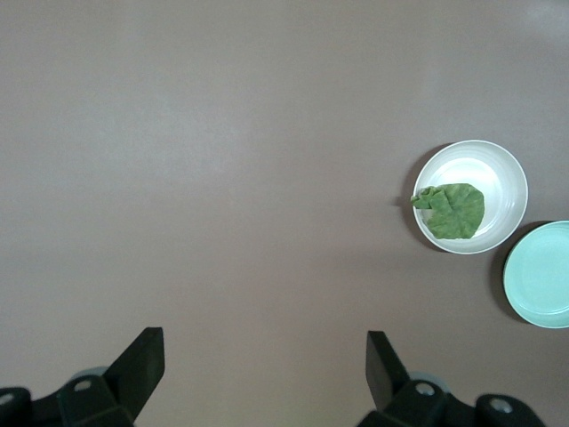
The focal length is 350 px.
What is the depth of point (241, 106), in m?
0.60
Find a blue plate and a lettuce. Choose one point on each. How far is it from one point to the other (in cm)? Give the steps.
Blue plate: pixel (536, 270), depth ≈ 62.6 cm
Lettuce: pixel (457, 204), depth ≈ 59.9 cm
Difference across the image ≈ 20.0 cm
Depth difference = 62.6 - 59.9 = 2.7 cm
Total distance = sqrt(difference across the image^2 + depth difference^2) = sqrt(20.0^2 + 2.7^2) = 20.2 cm
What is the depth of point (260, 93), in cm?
59.8
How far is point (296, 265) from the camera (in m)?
0.64
